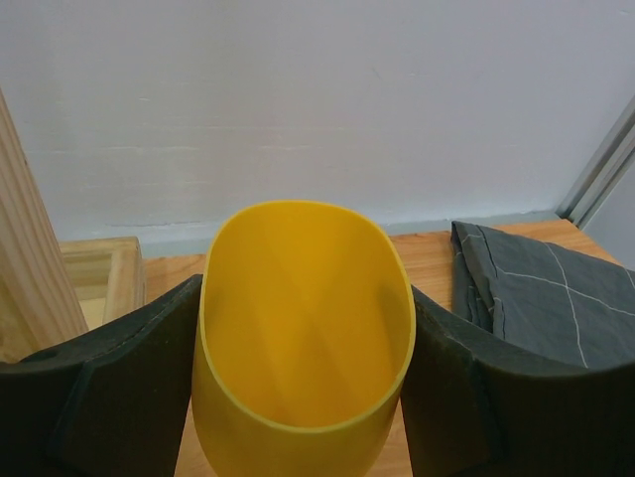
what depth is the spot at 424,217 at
46.4 cm
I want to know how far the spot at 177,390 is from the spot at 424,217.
39.5 cm
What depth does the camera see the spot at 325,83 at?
32.1 cm
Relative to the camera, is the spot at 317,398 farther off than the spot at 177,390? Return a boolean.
true
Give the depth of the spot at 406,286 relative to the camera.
12.2 cm
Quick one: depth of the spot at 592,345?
29.8 cm
